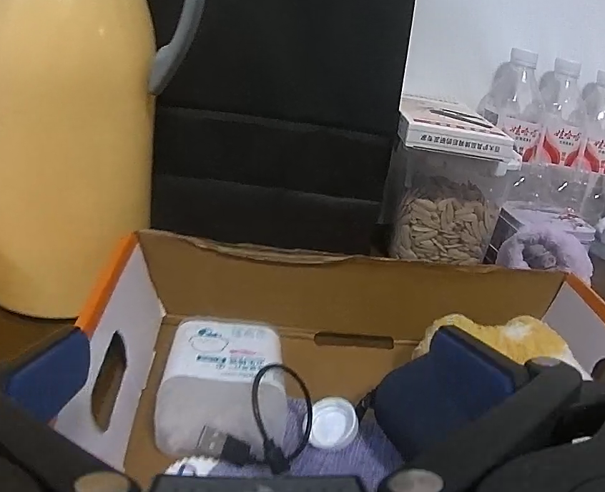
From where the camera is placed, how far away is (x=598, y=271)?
577mm

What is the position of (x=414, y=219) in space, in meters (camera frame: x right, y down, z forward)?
(0.104, -0.024, 0.490)

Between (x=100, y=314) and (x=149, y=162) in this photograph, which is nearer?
(x=100, y=314)

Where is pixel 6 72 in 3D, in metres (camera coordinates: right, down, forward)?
(-0.179, -0.103, 0.276)

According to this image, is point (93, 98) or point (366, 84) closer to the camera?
point (93, 98)

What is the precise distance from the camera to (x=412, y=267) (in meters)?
0.36

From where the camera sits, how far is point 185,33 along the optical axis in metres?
0.31

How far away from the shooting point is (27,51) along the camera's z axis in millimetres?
273

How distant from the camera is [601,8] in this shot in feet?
1.74

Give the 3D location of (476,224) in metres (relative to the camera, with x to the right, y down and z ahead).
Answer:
(0.166, -0.018, 0.490)

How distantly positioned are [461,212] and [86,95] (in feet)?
1.13

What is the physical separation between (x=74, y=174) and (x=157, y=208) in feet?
0.56

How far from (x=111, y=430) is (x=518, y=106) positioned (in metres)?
0.52

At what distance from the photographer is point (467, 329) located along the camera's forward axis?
12.82 inches

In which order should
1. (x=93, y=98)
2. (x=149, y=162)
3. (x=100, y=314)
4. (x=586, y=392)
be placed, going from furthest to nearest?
(x=149, y=162)
(x=93, y=98)
(x=100, y=314)
(x=586, y=392)

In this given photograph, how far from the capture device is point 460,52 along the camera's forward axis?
0.55 metres

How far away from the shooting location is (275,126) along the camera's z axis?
458 millimetres

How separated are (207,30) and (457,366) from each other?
38.9 cm

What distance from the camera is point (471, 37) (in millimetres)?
541

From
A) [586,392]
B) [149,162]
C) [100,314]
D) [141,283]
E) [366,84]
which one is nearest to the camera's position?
[586,392]

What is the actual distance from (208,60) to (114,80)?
0.488 ft

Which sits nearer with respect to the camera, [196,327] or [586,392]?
[586,392]
